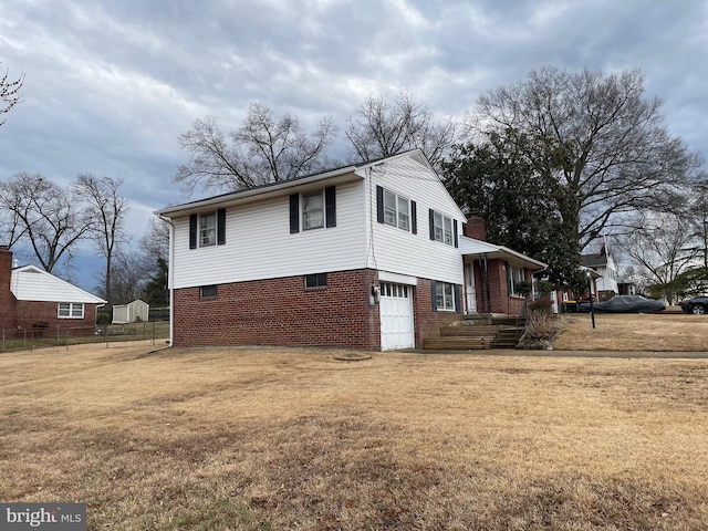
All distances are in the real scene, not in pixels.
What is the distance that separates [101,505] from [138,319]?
42724mm

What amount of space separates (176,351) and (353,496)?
47.4ft

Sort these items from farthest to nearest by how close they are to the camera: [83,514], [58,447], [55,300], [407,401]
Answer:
[55,300], [407,401], [58,447], [83,514]

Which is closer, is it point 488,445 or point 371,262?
point 488,445

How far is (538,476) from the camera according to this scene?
152 inches

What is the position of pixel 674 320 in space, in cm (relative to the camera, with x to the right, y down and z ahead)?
(1301, 222, 2048)

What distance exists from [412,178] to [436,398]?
11565 mm

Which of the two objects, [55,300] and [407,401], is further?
[55,300]

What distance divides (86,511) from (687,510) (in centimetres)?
411

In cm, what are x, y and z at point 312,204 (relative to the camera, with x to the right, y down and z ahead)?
(-127, -188, 1548)

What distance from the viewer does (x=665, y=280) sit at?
55938 mm

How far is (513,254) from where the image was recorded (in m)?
21.1

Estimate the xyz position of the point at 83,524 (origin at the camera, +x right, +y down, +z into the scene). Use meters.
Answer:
(-1.86, 1.78, 3.47)

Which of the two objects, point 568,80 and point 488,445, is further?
point 568,80

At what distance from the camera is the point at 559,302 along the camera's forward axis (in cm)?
3272

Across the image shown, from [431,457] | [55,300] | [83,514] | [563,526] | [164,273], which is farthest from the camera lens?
[164,273]

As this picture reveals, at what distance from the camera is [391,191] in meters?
16.0

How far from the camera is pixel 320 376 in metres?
9.74

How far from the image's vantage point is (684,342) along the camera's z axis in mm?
13375

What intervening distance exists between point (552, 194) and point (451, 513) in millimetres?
25991

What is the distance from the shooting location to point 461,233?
69.9 ft

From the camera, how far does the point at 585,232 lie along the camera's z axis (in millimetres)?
33938

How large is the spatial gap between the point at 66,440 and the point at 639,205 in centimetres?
3456
